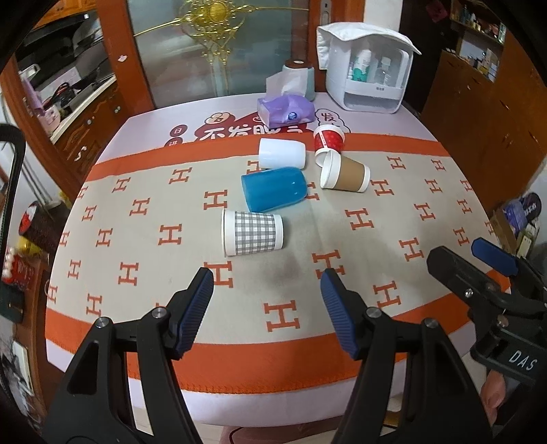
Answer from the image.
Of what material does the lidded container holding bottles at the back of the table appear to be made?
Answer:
Clear and white plastic
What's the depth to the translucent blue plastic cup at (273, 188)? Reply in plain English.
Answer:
Roughly 351 millimeters.
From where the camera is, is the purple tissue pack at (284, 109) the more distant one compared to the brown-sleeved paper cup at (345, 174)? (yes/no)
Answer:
yes
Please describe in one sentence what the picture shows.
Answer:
A black gripper is positioned over a table covered with a cream, orange-bordered cloth, on which several cups in different colours and patterns lie near a purple pack and a container of bottles, with wooden cabinets in the background.
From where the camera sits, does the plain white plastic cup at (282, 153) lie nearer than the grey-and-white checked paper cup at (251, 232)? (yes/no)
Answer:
no
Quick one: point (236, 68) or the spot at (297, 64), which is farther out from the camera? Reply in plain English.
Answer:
It's point (236, 68).
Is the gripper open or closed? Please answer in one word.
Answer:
Open
